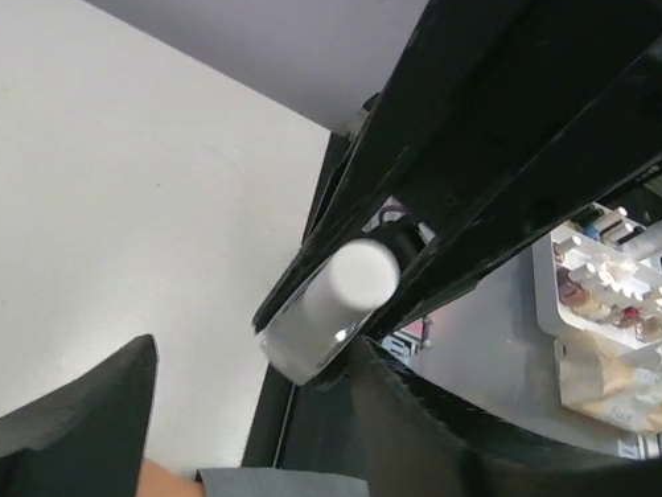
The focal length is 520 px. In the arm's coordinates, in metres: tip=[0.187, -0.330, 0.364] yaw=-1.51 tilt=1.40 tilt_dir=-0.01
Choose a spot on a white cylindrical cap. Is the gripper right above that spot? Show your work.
White cylindrical cap: pixel (356, 282)
Spot straight below the gripper: (102, 491)
Offset right in the image ≈ 0.010 m
Offset up in the image ≈ 0.003 m
Image right, in the arm's axes = (cos(yaw), sin(yaw)) = (cos(-1.51), sin(-1.51)) = (0.061, -0.998)
Image up, in the arm's axes = (-sin(yaw), cos(yaw)) = (0.998, 0.061)
Move = offset right × image right + offset up × image up = 0.010 × (0.061, -0.998) + 0.003 × (0.998, 0.061) = (0.004, -0.010) m
Goal = tip + move = (0.187, -0.330) + (0.004, -0.010) = (0.191, -0.340) m
Distance to move = √(0.004² + (-0.010)²) = 0.011 m
Lined up (within 0.02 m)? 0.011 < 0.02, so yes
